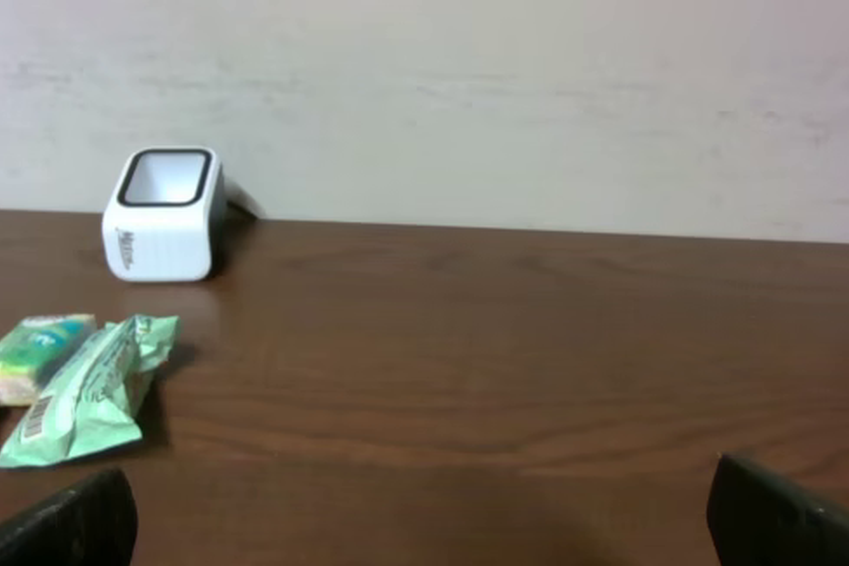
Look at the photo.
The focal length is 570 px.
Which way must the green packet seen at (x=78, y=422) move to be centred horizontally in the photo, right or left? Right
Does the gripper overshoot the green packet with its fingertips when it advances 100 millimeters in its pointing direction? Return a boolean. False
